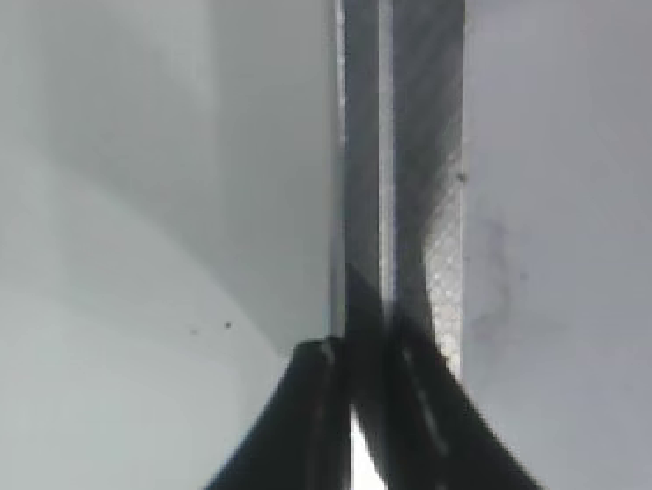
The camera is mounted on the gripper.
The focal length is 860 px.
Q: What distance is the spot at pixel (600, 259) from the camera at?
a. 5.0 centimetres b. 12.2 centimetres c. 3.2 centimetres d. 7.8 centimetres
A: b
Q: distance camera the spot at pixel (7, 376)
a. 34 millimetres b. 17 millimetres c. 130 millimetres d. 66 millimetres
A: c
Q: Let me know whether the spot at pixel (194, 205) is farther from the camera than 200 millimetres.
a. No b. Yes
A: a
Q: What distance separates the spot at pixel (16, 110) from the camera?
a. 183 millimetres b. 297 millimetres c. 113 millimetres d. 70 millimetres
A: c
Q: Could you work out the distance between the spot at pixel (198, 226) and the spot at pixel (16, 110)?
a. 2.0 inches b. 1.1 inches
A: b
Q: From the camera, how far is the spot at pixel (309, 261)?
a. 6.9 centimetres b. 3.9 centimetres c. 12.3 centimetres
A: c
